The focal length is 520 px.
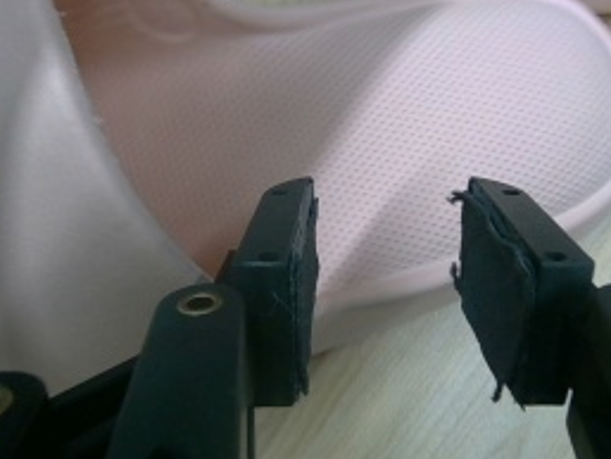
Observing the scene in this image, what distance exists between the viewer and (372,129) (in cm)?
15.5

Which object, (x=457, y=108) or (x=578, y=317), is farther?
(x=457, y=108)

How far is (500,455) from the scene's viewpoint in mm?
145

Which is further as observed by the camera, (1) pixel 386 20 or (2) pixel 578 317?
(1) pixel 386 20

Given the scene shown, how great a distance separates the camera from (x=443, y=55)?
0.159 metres

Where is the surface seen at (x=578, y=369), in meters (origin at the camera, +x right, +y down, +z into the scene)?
(0.043, 0.022, 0.077)

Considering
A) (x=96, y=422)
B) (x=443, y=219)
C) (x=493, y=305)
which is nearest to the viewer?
(x=96, y=422)

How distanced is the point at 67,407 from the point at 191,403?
0.83 inches

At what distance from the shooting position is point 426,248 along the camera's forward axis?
14.2 cm

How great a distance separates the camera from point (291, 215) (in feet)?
0.321

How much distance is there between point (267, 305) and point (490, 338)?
43mm

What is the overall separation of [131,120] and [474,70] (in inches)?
4.25

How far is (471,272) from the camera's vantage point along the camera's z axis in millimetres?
106

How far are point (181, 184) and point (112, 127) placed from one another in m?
0.030

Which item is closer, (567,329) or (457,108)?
(567,329)

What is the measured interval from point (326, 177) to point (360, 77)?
0.035m

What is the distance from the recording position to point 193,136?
0.540 feet

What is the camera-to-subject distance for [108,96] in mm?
169

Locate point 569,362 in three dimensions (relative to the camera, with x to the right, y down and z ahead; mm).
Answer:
(43, 22, 80)

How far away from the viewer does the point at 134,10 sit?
16.6 cm

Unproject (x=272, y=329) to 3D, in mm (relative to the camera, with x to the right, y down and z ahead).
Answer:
(-5, 16, 83)

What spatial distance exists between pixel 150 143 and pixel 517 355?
126 millimetres

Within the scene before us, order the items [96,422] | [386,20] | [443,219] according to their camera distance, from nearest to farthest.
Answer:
[96,422]
[443,219]
[386,20]
